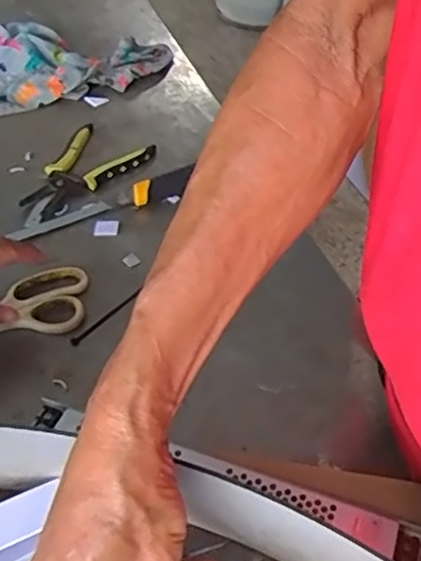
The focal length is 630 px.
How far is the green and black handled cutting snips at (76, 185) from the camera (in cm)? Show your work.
Edges: (24, 221), (154, 145)
Physical span ≈ 17.9 cm
Apparent span = √((154 - 24)² + (221 - 145)²) = 151 px
Depth = focal length · physical span / apparent span = 630 · 17.9 / 151 = 74.7 cm
